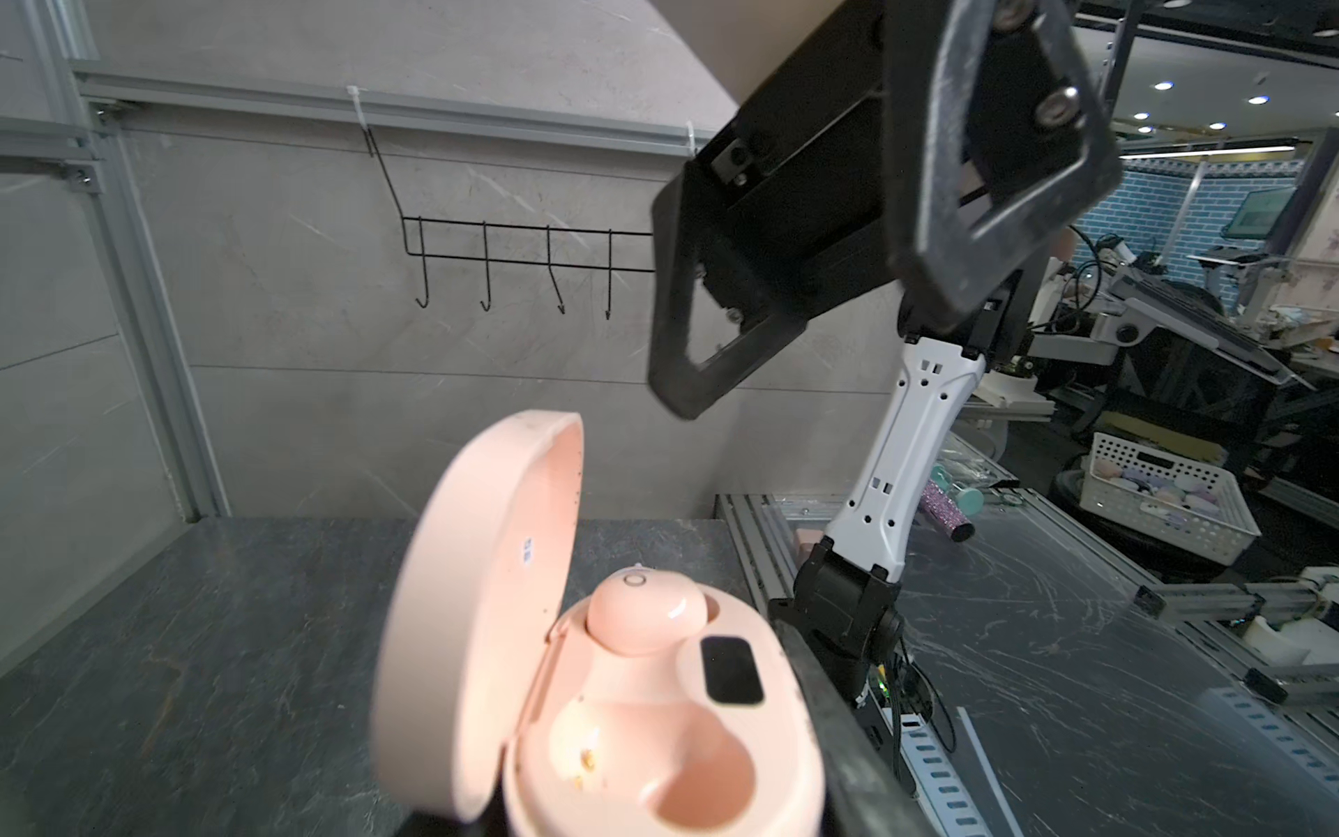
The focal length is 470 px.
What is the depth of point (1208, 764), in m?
0.435
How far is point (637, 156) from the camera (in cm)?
58.5
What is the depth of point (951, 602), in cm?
59.4
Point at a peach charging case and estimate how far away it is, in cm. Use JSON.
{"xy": [639, 739], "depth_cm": 6.2}
